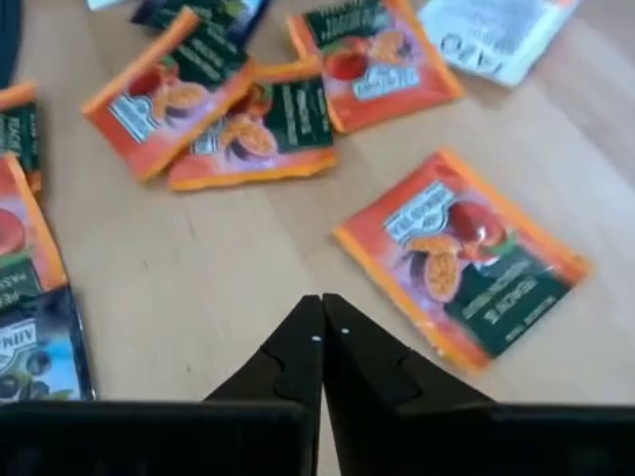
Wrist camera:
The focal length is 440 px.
How wide does the hand have to open to take the packet at column 470, row 267?
A. 7.3 cm
B. 11.5 cm
C. 4.7 cm
A
How far does the packet at column 470, row 267 lie from the point of view of this shot?
A. 29.9 cm
B. 53.1 cm
C. 16.9 cm
C
Estimate the true distance between the dark sachet at column 6, row 359 and the packet at column 470, row 267.
A. 18.3 cm
B. 26.0 cm
A
